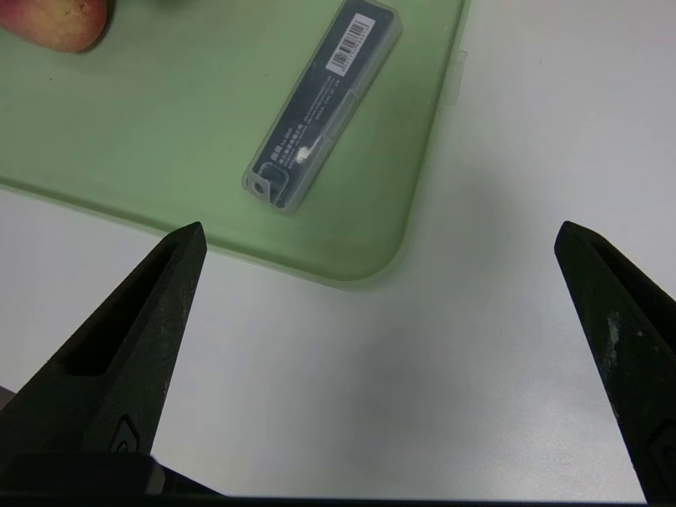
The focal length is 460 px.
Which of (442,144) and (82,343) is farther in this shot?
(442,144)

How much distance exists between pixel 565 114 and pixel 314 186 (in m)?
0.14

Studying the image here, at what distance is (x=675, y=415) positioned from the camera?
71 mm

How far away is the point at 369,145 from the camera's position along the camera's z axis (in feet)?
0.84

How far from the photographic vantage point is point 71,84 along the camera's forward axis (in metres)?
0.33

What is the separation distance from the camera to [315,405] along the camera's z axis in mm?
259

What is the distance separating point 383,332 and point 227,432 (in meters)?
0.12

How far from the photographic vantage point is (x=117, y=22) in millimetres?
320

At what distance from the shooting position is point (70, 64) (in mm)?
331

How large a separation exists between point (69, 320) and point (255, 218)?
159mm

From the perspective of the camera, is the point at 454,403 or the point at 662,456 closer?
the point at 662,456

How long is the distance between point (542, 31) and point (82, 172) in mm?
304

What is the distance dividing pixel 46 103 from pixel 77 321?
16.3cm

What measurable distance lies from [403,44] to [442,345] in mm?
167

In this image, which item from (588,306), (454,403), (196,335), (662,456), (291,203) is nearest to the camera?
(662,456)

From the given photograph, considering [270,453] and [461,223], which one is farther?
[270,453]

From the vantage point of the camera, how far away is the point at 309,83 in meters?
0.26

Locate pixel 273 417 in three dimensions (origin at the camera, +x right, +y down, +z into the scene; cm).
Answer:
(-3.8, 9.6, 26.6)

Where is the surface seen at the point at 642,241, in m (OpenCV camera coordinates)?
(0.145, -0.006, 0.215)

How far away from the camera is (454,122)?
246 millimetres

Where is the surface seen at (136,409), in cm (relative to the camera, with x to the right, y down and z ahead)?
(-3.5, 2.7, 7.9)

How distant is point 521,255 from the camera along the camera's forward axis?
231mm

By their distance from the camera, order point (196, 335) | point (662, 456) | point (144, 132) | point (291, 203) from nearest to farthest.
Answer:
1. point (662, 456)
2. point (291, 203)
3. point (196, 335)
4. point (144, 132)
